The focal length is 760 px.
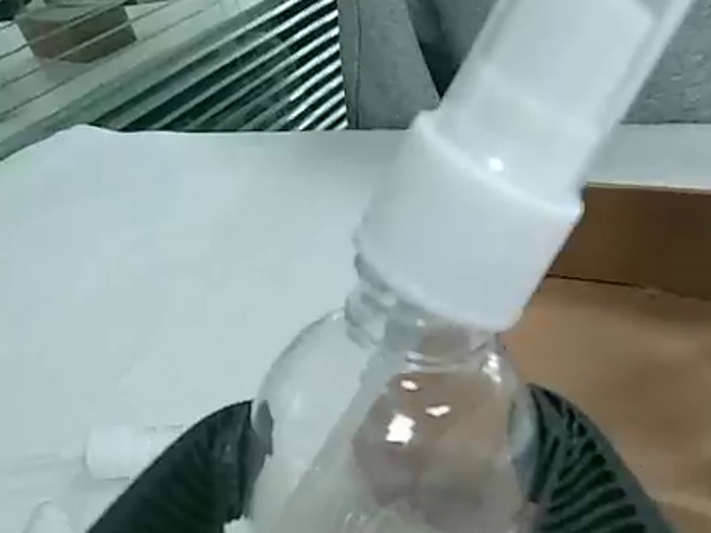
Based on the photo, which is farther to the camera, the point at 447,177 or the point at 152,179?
the point at 152,179

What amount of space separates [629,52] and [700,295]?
0.26 metres

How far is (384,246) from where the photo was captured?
10.2 centimetres

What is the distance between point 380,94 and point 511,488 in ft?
1.53

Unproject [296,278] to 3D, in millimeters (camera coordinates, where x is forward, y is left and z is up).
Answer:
(441, 34, -7)

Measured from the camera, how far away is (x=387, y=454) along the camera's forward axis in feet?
0.36

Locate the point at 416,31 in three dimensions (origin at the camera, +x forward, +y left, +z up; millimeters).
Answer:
(518, -41, 158)

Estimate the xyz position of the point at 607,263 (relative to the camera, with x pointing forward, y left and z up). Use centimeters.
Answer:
(34.1, -11.4, 0.2)

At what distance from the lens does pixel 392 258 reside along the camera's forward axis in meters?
0.10

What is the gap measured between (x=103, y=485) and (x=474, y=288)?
0.28m

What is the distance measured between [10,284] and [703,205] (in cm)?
44.6

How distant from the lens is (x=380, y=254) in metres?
0.10

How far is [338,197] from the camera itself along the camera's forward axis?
0.51 metres

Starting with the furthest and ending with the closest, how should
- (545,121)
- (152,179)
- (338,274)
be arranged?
(152,179) → (338,274) → (545,121)

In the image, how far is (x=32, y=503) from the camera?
1.116 ft

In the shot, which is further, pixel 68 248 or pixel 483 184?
pixel 68 248

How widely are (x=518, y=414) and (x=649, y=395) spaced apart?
0.681 feet

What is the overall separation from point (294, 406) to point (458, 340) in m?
0.03

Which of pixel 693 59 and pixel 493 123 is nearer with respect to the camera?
pixel 493 123

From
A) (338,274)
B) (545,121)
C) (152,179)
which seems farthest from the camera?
(152,179)

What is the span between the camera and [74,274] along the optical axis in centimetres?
52.4

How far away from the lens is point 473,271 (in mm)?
98

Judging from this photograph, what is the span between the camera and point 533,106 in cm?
9.3
